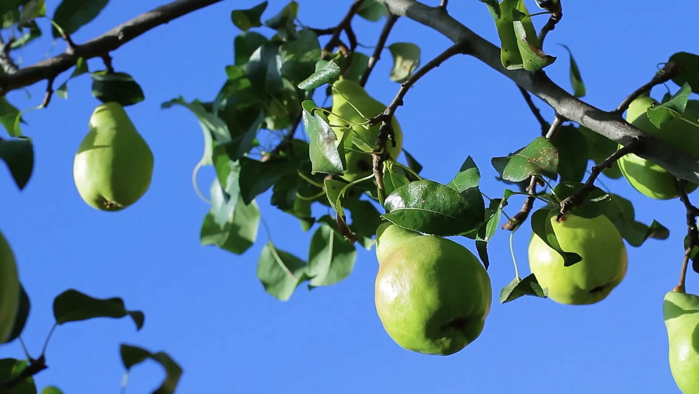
How wide do my fingers need to spread to hold the green pear at (430, 291), in cm? -> 7.2
What depth would a depth sensor at the camera report for the green leaf at (433, 209), in cm? -> 64.2
Tell me the distance between the camera and the green pear at (430, 291). [cm] -> 64.6
